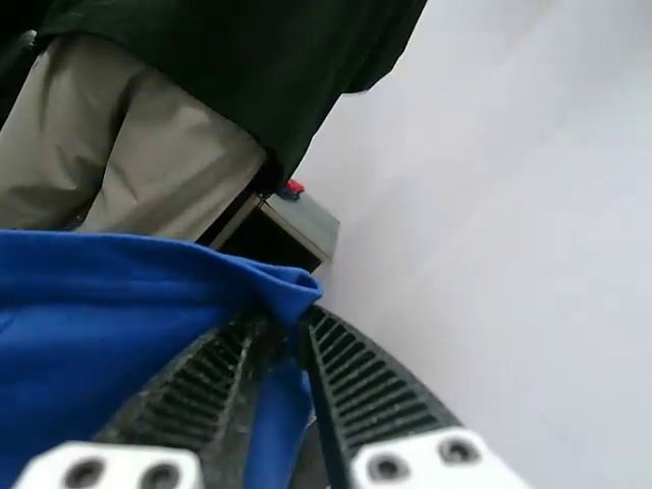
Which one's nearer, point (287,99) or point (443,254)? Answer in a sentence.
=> Comparing how far point (287,99) and point (443,254) are from the camera, the nearer is point (287,99).
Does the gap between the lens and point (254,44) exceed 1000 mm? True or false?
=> false
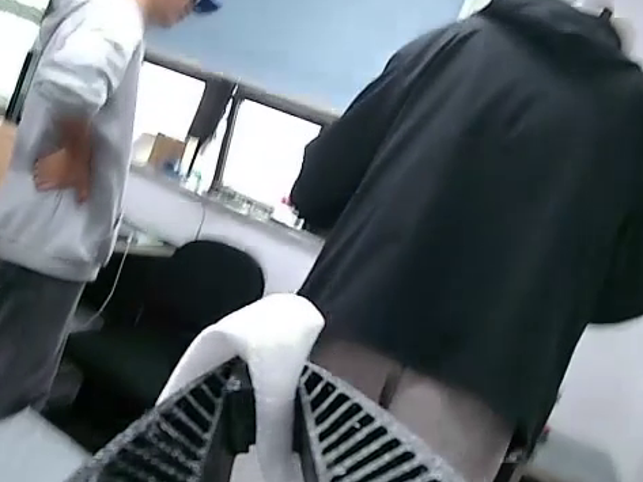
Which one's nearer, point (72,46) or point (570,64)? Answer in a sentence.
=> Comparing how far point (72,46) and point (570,64) are from the camera, the nearer is point (570,64).
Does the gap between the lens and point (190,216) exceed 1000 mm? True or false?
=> true
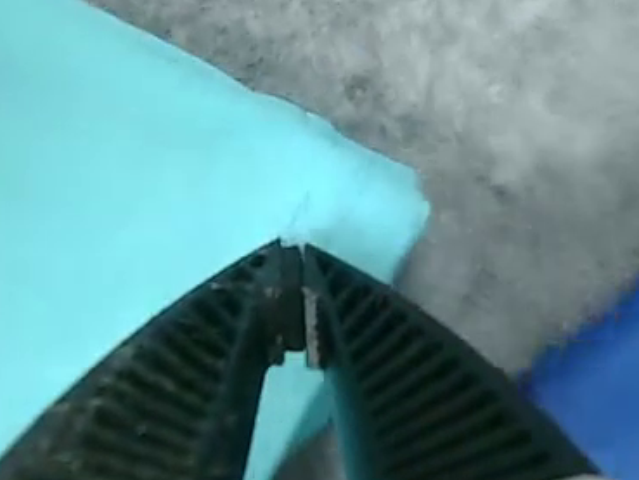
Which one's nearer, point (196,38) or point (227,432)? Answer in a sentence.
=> Comparing how far point (196,38) and point (227,432) are from the camera, the nearer is point (227,432).
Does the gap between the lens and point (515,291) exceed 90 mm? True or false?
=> true
